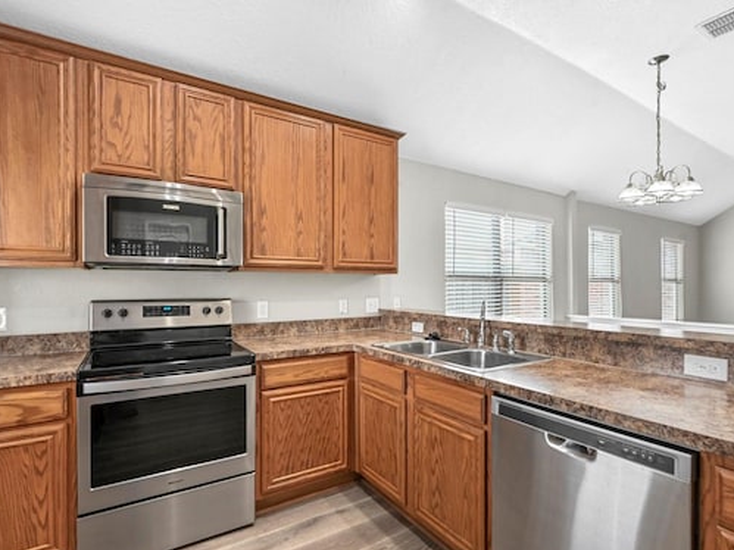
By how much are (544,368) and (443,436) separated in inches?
21.7

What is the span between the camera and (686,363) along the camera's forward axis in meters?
1.56

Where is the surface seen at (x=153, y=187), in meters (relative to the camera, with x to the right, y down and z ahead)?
(-1.14, -0.46, 2.12)

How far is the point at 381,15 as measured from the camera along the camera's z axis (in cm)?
224

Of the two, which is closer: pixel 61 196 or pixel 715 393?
pixel 715 393

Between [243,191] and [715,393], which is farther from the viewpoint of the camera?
[243,191]

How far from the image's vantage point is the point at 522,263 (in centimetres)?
498

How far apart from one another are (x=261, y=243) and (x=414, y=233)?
1732 millimetres

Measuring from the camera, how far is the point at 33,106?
1.91 metres

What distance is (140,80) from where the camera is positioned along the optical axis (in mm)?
2145

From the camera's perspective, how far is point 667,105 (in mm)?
3986

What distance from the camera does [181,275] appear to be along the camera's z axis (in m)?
2.54

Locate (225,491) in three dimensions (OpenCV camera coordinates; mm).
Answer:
(-747, 1146, 2048)

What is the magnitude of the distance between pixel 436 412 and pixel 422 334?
1.00 m

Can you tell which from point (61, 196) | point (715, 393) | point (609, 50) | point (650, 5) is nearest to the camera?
point (715, 393)

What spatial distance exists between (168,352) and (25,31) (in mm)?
1662

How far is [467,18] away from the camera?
7.88 feet

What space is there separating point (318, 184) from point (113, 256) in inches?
51.6

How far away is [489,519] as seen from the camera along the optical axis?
1.59m

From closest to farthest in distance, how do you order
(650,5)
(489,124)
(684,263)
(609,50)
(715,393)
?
1. (715,393)
2. (650,5)
3. (609,50)
4. (489,124)
5. (684,263)

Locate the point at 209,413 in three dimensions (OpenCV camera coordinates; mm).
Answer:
(-816, 721, 2021)

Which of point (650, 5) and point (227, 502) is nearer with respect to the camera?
point (227, 502)

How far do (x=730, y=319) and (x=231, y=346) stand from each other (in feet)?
31.1
